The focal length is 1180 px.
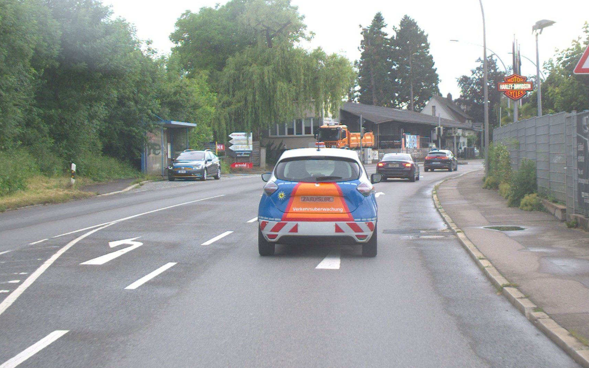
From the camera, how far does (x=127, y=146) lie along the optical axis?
5933 centimetres

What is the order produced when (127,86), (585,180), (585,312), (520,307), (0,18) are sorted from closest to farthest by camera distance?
1. (585,312)
2. (520,307)
3. (585,180)
4. (0,18)
5. (127,86)

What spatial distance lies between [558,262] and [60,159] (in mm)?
32125

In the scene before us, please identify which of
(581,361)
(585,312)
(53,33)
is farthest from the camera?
(53,33)

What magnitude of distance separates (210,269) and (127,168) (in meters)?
42.0

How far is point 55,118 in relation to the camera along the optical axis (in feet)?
155

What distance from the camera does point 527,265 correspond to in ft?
48.6

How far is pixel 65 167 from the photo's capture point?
44.7 meters

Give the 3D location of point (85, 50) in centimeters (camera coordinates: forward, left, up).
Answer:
(4769, 844, 536)

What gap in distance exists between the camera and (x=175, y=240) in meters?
19.1

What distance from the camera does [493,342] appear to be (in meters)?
9.59

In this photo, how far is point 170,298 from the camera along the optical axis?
1204cm

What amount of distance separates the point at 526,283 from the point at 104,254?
21.5 feet

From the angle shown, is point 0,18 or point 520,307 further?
point 0,18

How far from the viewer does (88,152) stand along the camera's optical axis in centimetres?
5028

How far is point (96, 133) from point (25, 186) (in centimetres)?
1477

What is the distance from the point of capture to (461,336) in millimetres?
9878

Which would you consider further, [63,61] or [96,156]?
[96,156]

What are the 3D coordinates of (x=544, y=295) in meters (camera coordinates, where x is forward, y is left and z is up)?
(11.98, -2.53, -1.12)

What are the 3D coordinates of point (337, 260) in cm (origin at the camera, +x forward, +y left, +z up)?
(1626, -59, -105)

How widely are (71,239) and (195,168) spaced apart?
35650 millimetres

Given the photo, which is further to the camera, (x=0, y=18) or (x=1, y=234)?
(x=0, y=18)

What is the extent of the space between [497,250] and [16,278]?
23.2ft
